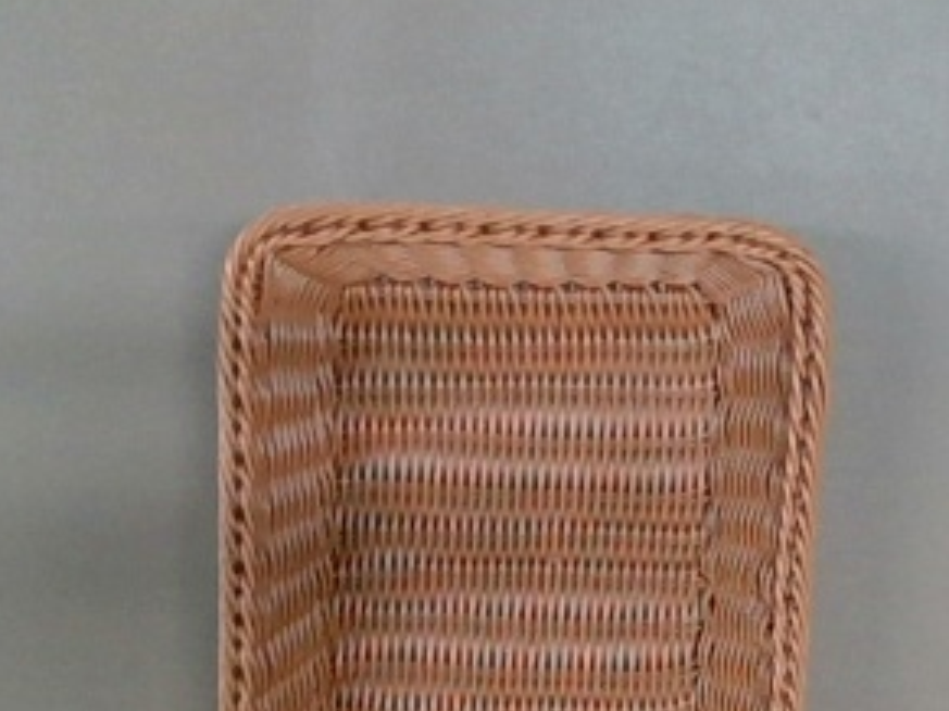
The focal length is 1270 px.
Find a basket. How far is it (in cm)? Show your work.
Location: (523, 435)
Endpoints: (223, 596), (806, 612)
Apparent span = sqrt((806 - 223)**2 + (612 - 596)**2) = 583 px
Actual span ~ 24.3 cm
Distance from the camera = focal length * actual span / apparent span = 1270 * 24.3 / 583 = 52.9 cm
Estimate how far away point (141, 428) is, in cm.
56.4
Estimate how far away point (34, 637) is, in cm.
57.3
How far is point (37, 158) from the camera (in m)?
0.547
